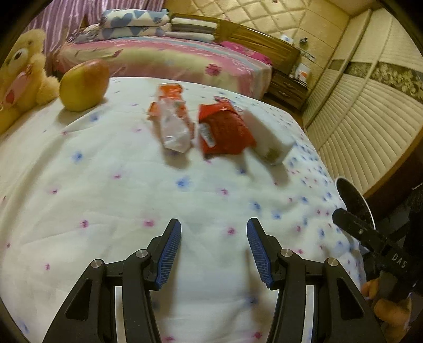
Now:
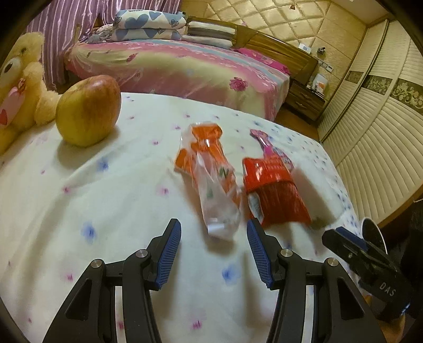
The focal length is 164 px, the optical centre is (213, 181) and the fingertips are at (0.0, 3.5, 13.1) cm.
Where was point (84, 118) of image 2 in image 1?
[84, 85]
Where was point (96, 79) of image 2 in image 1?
[92, 60]
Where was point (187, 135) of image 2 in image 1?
[157, 94]
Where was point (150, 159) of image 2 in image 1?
[129, 114]
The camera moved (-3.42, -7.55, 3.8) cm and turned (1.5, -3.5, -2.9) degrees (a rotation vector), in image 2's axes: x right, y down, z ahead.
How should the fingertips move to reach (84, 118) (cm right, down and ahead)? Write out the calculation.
In image 1: (84, 85)
Lens distortion: too large to triangulate
Estimated depth ≈ 12.5 cm
Right of the camera ≈ -13.8 cm
Down from the camera ≈ -6.7 cm
From the fingertips = (right, down, depth) - fingertips = (-13.8, -6.7, 12.5) - (0.0, 3.5, 13.1) = (-13.8, -10.2, -0.6) cm
Between the fingers? no
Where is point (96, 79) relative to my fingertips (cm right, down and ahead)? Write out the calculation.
In image 1: (92, 60)
Lens distortion: too large to triangulate
Estimated depth ≈ 12.9 cm
Right of the camera ≈ -14.0 cm
Down from the camera ≈ -12.3 cm
From the fingertips = (right, down, depth) - fingertips = (-14.0, -12.3, 12.9) - (0.0, 3.5, 13.1) = (-14.0, -15.8, -0.2) cm
Between the fingers? no
